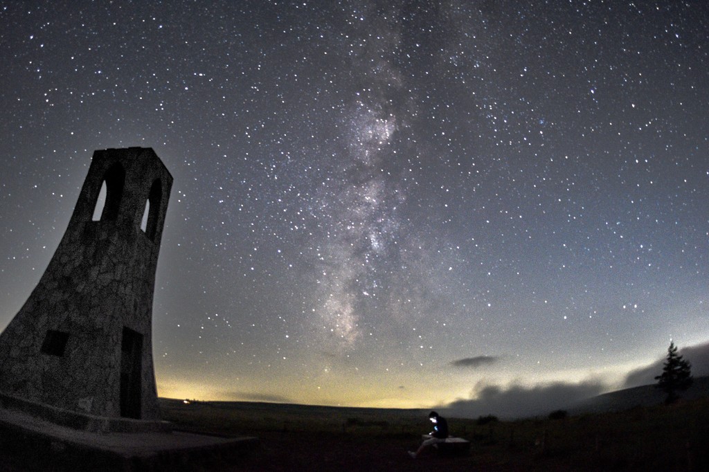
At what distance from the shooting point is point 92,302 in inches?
442

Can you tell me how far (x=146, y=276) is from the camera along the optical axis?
1362 cm

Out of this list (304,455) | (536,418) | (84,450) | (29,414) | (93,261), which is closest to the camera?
(84,450)

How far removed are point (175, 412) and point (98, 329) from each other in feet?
187

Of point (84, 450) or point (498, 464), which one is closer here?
point (84, 450)

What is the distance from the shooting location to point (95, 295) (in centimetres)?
1133

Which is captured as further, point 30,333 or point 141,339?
point 141,339

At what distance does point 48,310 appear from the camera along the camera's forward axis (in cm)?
1117

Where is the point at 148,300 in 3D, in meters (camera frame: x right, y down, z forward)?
(-6.19, 1.93, 13.77)

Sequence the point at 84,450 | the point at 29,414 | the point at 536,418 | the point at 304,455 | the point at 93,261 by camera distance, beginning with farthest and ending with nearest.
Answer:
the point at 536,418, the point at 304,455, the point at 93,261, the point at 29,414, the point at 84,450

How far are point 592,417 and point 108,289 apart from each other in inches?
919

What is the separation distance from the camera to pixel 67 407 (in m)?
10.0

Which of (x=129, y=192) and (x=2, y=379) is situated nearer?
(x=2, y=379)

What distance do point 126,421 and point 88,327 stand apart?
2.41 metres

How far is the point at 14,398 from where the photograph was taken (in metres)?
9.62

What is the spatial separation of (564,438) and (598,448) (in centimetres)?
394

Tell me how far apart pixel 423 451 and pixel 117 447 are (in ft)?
32.2

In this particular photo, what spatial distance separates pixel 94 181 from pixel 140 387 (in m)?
5.91

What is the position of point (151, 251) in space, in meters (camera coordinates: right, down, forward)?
(-6.21, 0.48, 14.00)

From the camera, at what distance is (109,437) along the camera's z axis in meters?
8.73

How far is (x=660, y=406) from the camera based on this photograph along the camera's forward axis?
23.2 meters

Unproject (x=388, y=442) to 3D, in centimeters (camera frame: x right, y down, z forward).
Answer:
(149, 900, 1995)

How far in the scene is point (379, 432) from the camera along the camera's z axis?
25.2 m
